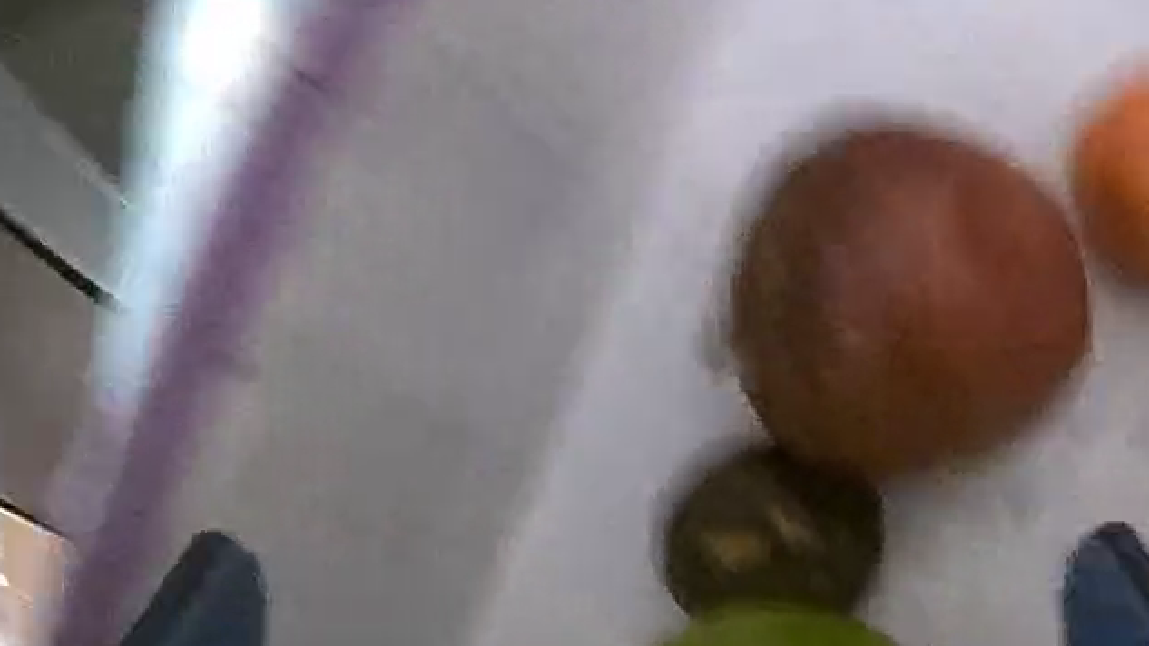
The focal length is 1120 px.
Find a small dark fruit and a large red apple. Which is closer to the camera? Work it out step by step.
Small dark fruit: at (770, 536), depth ≈ 22.4 cm
Large red apple: at (906, 300), depth ≈ 19.6 cm
Comparison: 19.6 < 22.4
Answer: large red apple
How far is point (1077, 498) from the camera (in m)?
0.237
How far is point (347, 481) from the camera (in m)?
0.206
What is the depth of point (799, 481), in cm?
22.8
